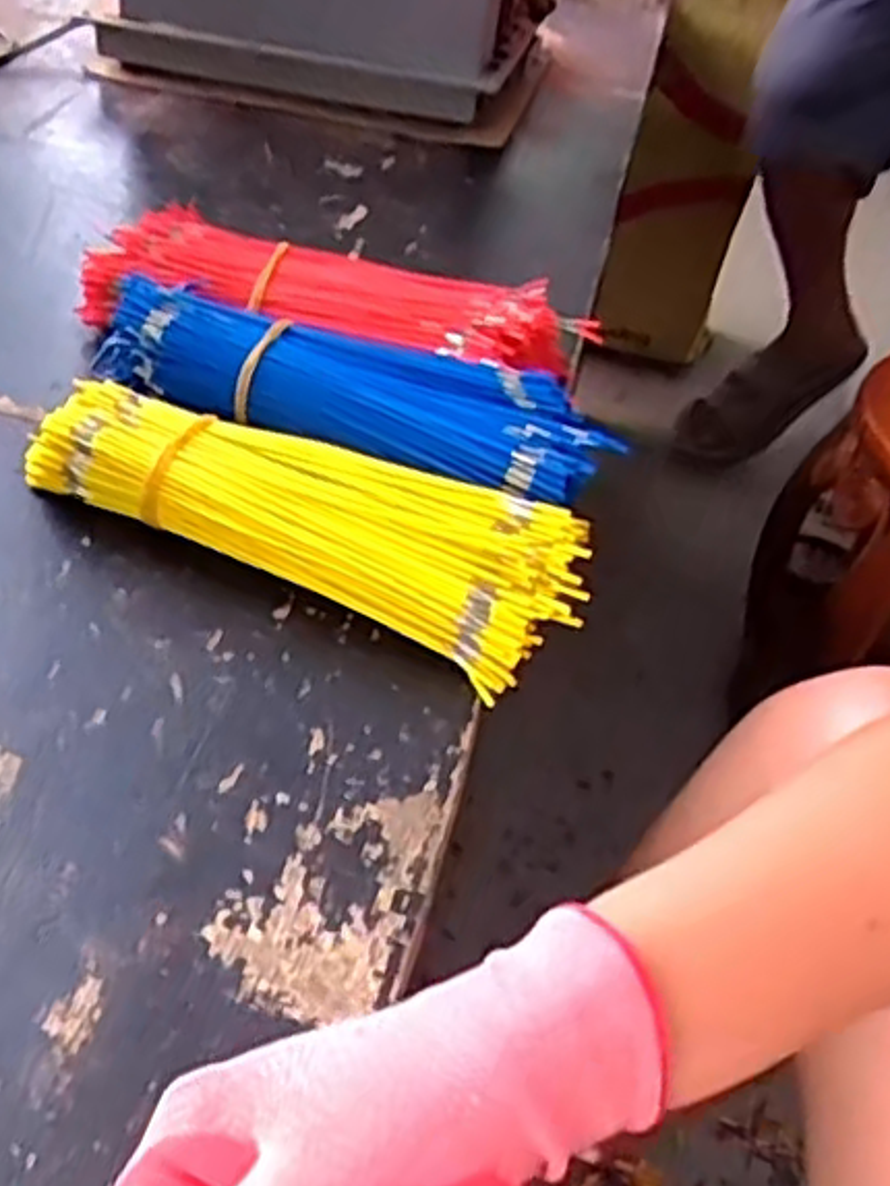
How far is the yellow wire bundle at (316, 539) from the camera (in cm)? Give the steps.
Edge pixels: (72, 386), (575, 627)
True size ≈ 25.1 cm
Apparent size = √((575 - 72)² + (627 - 386)²) = 558 px
Focal length ≈ 1160 px
Distance from the camera = focal length × true size / apparent size = 1160 × 25.1 / 558 = 52.2 cm
